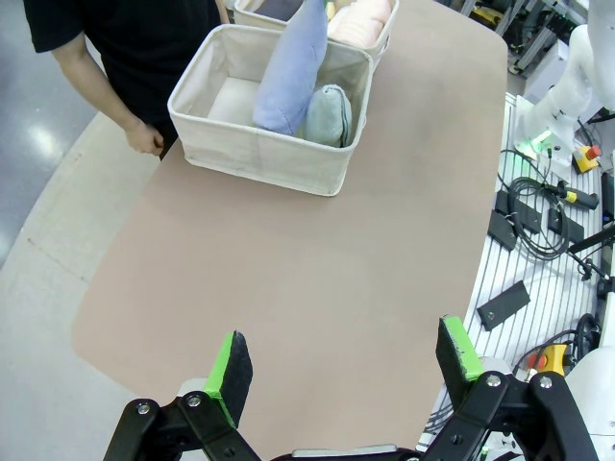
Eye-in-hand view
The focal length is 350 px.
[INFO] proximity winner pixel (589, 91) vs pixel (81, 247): pixel (589, 91)
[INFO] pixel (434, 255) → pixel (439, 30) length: 63.4 centimeters
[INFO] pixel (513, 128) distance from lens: 88.3 centimeters
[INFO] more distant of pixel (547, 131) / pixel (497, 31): pixel (497, 31)
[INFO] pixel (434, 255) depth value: 57.5 centimeters
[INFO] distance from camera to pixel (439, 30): 77.6 centimeters
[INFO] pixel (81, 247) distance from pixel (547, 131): 183.4 centimeters
